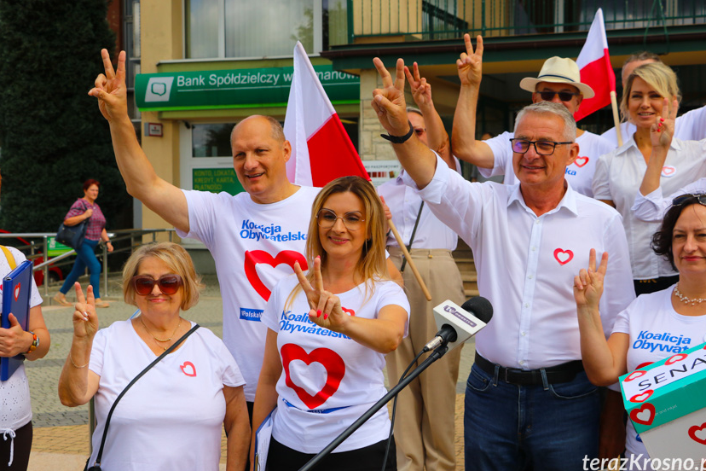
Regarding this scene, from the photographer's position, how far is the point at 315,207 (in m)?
3.02

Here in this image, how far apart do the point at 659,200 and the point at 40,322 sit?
2.93m

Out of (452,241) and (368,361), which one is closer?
(368,361)

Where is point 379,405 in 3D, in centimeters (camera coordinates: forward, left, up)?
(216, -7, -49)

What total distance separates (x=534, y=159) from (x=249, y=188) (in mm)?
1294

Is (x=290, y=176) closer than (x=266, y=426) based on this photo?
No

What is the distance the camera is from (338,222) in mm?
2936

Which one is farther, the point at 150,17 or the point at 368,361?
the point at 150,17

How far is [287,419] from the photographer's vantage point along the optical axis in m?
2.90

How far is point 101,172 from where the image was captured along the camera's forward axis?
18.0 m

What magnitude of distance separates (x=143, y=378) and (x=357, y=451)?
915 mm

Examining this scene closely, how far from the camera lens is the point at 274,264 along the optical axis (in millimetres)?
3428

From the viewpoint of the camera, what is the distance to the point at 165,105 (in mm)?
16889

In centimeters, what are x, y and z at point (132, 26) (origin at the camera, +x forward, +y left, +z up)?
(2228, 656, 621)

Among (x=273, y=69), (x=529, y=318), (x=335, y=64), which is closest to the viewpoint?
(x=529, y=318)

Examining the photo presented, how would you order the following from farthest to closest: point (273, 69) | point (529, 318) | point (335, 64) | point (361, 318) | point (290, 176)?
point (273, 69) → point (335, 64) → point (290, 176) → point (529, 318) → point (361, 318)

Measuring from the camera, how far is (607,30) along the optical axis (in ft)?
36.6

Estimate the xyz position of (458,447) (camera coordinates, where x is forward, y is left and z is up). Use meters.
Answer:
(5.68, -0.80, -1.61)

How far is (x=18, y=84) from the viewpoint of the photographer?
1753cm

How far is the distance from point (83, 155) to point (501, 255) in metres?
16.4

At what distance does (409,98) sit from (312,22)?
19.3 feet

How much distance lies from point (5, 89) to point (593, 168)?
16.7 m

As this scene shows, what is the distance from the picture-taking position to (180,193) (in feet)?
11.6
